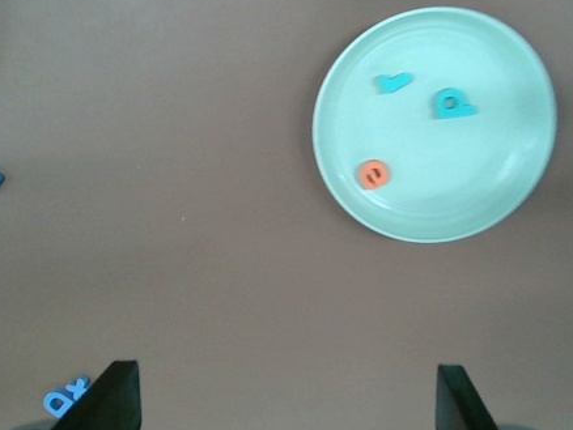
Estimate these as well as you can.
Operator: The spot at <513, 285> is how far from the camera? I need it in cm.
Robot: approx. 47.1 cm
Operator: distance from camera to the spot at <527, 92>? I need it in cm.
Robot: approx. 39.5 cm
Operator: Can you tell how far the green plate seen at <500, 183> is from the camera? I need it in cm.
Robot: approx. 42.8 cm
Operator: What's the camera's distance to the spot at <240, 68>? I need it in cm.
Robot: approx. 43.6 cm
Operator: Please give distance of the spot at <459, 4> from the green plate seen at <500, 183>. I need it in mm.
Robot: approx. 155 mm
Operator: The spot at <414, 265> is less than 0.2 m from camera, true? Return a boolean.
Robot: false
